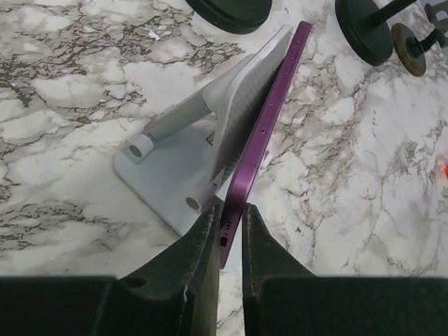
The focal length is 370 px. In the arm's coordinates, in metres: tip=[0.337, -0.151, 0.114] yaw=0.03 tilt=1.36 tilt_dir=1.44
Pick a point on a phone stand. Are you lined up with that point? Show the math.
Phone stand: pixel (169, 166)
Spot straight below the gripper: (136, 254)
Error right in the picture ≈ 0.013 m
Error up in the picture ≈ 0.059 m
Picture right, in the arm's axes = (cos(yaw), sin(yaw)) = (cos(0.03), sin(0.03)) = (1.000, 0.030)
Picture up, in the arm's axes = (-sin(yaw), cos(yaw)) = (-0.030, 1.000)
Move = error right × picture right + error up × picture up = 0.013 × (1.000, 0.030) + 0.059 × (-0.030, 1.000) = (0.011, 0.059) m
New position = tip + move = (0.337, -0.151) + (0.011, 0.059) = (0.348, -0.092) m
Distance to move = √(0.011² + 0.059²) = 0.060 m
Lined up (within 0.02 m)? 0.060 ≥ 0.02, so no
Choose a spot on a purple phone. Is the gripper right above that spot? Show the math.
Purple phone: pixel (253, 152)
Spot straight below the gripper: (136, 254)
Error right in the picture ≈ 0.000 m
Error up in the picture ≈ 0.022 m
Picture right, in the arm's axes = (cos(yaw), sin(yaw)) = (cos(0.03), sin(0.03)) = (1.000, 0.030)
Picture up, in the arm's axes = (-sin(yaw), cos(yaw)) = (-0.030, 1.000)
Move = error right × picture right + error up × picture up = 0.000 × (1.000, 0.030) + 0.022 × (-0.030, 1.000) = (-0.001, 0.022) m
New position = tip + move = (0.337, -0.151) + (-0.001, 0.022) = (0.336, -0.129) m
Distance to move = √((-0.001)² + 0.022²) = 0.022 m
Lined up (within 0.02 m)? 0.022 ≥ 0.02, so no
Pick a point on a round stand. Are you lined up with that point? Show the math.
Round stand: pixel (371, 41)
Spot straight below the gripper: (136, 254)
Error right in the picture ≈ 0.272 m
Error up in the picture ≈ 0.309 m
Picture right, in the arm's axes = (cos(yaw), sin(yaw)) = (cos(0.03), sin(0.03)) = (1.000, 0.030)
Picture up, in the arm's axes = (-sin(yaw), cos(yaw)) = (-0.030, 1.000)
Move = error right × picture right + error up × picture up = 0.272 × (1.000, 0.030) + 0.309 × (-0.030, 1.000) = (0.263, 0.317) m
New position = tip + move = (0.337, -0.151) + (0.263, 0.317) = (0.600, 0.166) m
Distance to move = √(0.263² + 0.317²) = 0.412 m
Lined up (within 0.02 m)? 0.412 ≥ 0.02, so no
